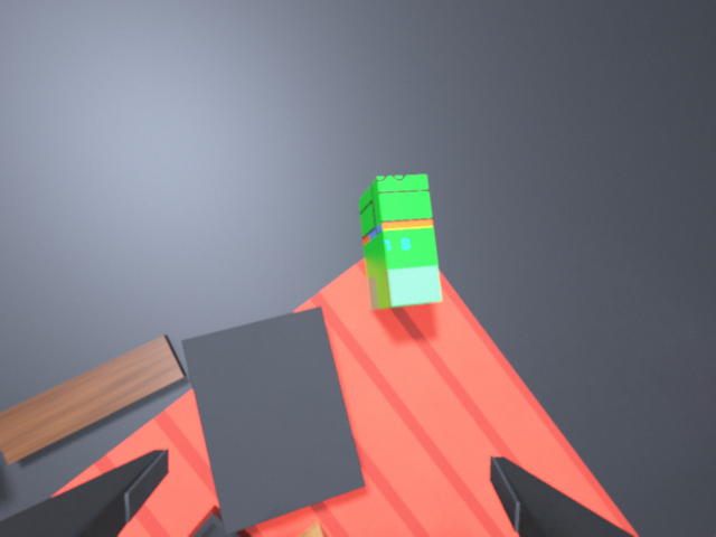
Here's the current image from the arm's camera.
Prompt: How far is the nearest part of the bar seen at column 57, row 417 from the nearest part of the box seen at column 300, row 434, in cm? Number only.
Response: 0.7

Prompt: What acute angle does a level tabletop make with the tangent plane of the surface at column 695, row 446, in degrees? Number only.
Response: 0

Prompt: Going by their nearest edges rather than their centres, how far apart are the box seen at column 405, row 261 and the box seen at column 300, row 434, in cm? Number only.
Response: 4.1

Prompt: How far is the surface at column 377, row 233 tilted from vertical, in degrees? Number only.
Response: 0

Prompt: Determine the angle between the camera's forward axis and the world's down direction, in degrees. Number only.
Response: 14

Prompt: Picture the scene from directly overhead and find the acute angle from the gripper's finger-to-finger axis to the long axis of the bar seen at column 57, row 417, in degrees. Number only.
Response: 28

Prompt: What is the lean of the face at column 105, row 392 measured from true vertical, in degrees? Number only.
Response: 90

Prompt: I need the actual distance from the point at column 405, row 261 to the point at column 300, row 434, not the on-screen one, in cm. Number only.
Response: 13.2

